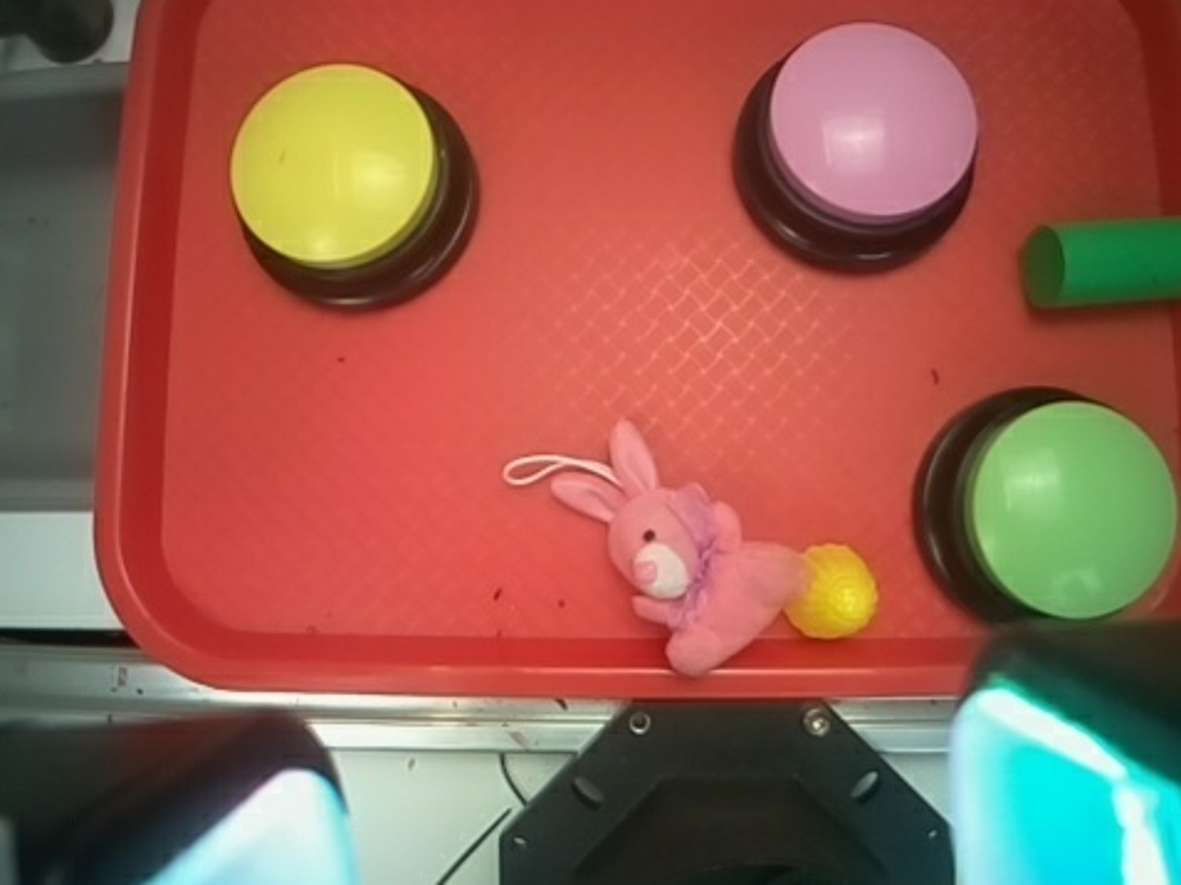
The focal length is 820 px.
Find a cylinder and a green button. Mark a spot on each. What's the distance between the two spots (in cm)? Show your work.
Cylinder: pixel (1117, 263), depth ≈ 27.6 cm
Green button: pixel (1066, 508), depth ≈ 26.1 cm
Offset across the image ≈ 8.9 cm
Depth offset = 27.6 − 26.1 = 1.5 cm
Total distance = √(offset across the image² + depth offset²) = √(8.9² + 1.5²) = 9.0 cm
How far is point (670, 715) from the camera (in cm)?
27.5
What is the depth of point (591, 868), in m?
0.247
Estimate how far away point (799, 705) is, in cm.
27.6
